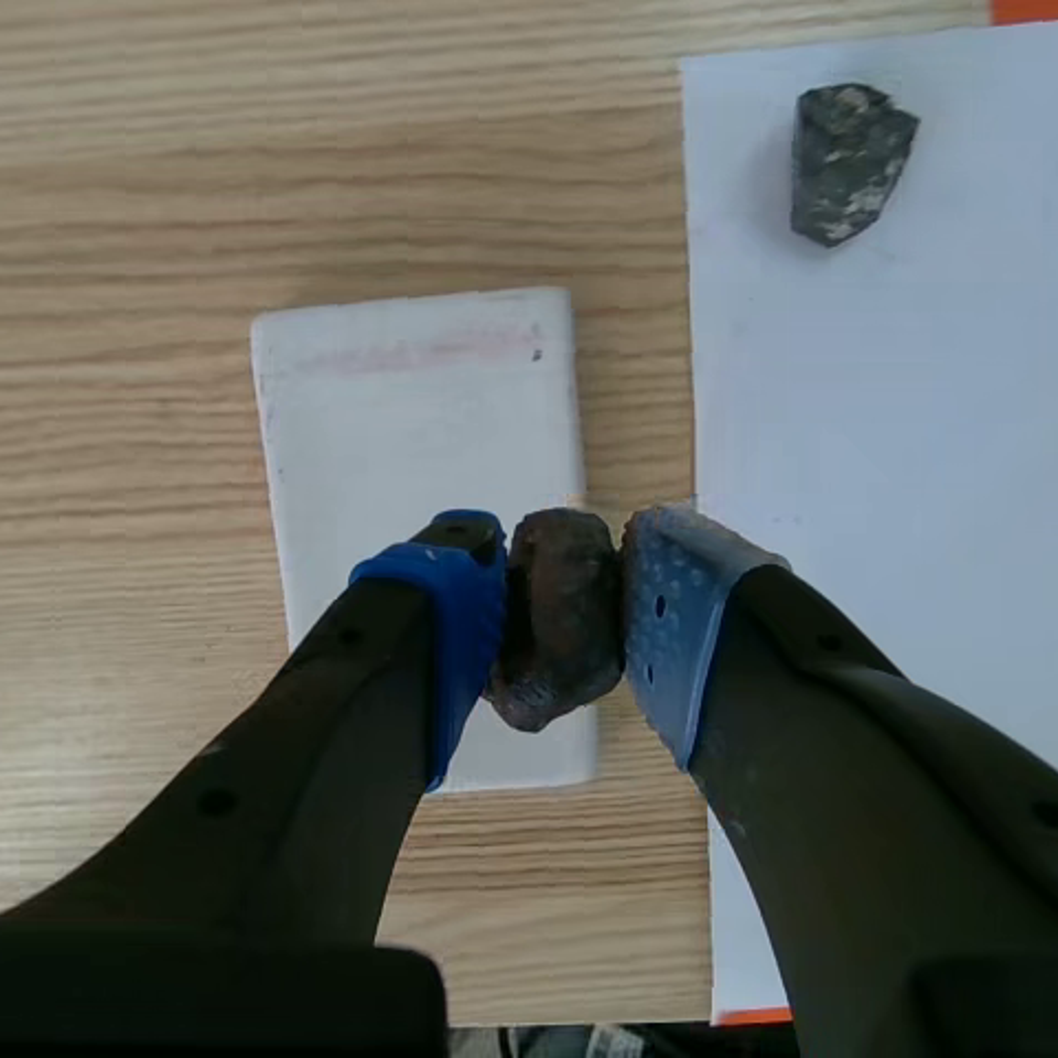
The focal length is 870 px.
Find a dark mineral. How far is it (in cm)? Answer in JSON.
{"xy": [854, 137], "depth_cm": 14.6}
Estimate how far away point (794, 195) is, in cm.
15.6
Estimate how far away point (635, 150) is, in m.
0.167
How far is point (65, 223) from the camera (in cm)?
17.5
